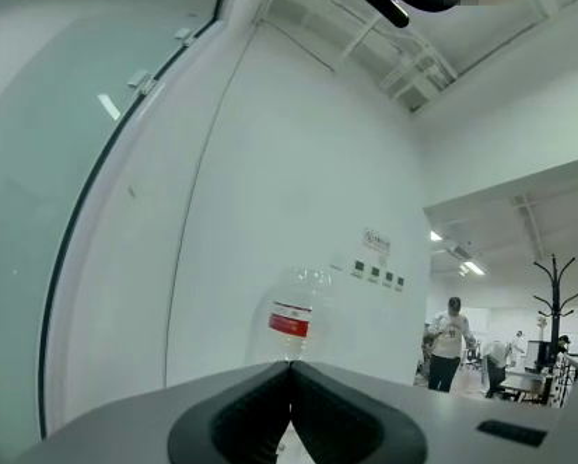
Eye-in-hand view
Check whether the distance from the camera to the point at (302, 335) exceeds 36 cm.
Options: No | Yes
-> Yes
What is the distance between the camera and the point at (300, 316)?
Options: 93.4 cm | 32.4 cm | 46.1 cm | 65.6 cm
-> 65.6 cm
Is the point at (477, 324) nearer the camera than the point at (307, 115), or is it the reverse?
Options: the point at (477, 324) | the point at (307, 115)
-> the point at (307, 115)
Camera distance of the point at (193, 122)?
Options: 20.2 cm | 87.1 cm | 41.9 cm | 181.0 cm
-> 87.1 cm
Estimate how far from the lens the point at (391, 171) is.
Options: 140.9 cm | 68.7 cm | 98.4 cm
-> 140.9 cm
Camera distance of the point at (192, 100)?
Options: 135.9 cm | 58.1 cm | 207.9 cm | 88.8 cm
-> 88.8 cm
